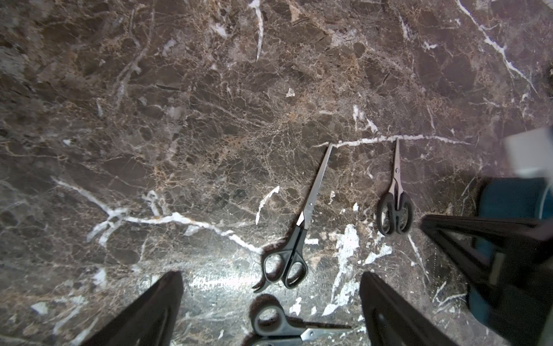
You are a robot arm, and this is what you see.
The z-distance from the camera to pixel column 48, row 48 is 0.137 m.
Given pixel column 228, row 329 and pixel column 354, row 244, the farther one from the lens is pixel column 354, row 244.
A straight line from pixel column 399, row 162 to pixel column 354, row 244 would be 0.116 m long.
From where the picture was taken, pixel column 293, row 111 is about 0.201 m away.
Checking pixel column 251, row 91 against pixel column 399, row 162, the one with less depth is pixel column 251, row 91.
